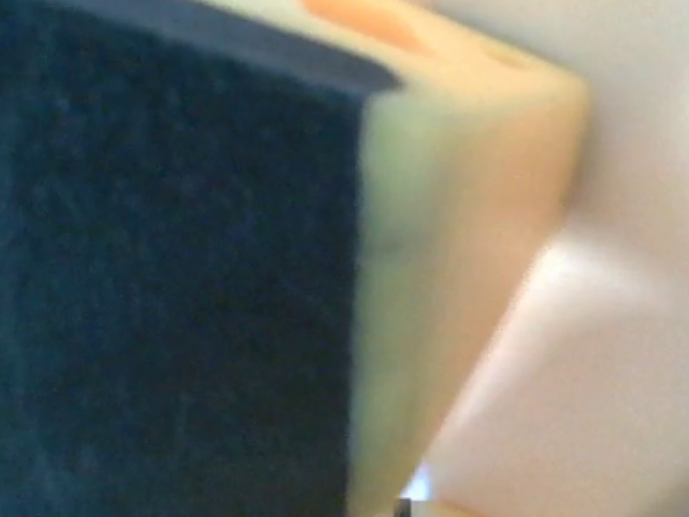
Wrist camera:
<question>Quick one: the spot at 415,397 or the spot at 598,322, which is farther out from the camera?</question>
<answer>The spot at 598,322 is farther.</answer>
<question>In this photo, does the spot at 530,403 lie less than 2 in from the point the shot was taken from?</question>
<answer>no</answer>
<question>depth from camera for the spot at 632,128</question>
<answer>About 2.5 in from the camera.</answer>
